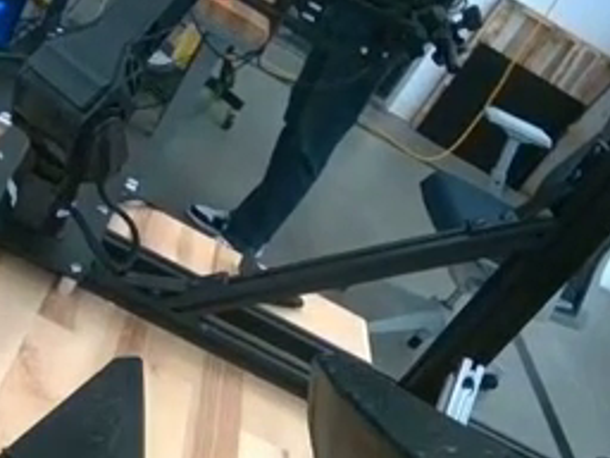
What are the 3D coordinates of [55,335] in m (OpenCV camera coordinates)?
(-0.186, 0.079, 0.554)

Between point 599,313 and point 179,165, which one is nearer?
point 179,165

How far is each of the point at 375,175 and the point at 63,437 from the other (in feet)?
13.619

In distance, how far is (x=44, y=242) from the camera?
59.4cm

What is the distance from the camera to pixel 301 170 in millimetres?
2351

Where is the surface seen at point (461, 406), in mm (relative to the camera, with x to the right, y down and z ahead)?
(122, 144, 648)

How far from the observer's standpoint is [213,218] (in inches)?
108.41

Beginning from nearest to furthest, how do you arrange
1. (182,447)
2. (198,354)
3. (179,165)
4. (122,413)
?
(122,413)
(182,447)
(198,354)
(179,165)

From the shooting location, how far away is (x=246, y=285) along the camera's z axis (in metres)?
0.633

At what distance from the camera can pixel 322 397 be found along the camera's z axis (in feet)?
0.332

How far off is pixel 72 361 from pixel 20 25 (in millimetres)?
2309

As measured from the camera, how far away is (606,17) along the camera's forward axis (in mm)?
4495

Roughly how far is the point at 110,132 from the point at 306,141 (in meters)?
1.749

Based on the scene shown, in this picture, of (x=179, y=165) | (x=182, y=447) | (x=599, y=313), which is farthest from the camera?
(x=599, y=313)

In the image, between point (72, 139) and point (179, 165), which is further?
point (179, 165)

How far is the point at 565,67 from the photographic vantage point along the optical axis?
4550 millimetres

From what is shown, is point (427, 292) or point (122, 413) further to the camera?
point (427, 292)

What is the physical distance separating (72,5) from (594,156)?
2398 millimetres

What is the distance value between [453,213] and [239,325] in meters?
2.146

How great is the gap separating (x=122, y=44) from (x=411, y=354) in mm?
2390

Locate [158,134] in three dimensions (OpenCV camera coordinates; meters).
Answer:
(-0.601, -0.384, 3.110)

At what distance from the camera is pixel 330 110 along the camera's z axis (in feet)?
7.323

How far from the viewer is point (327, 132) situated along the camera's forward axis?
7.471 feet
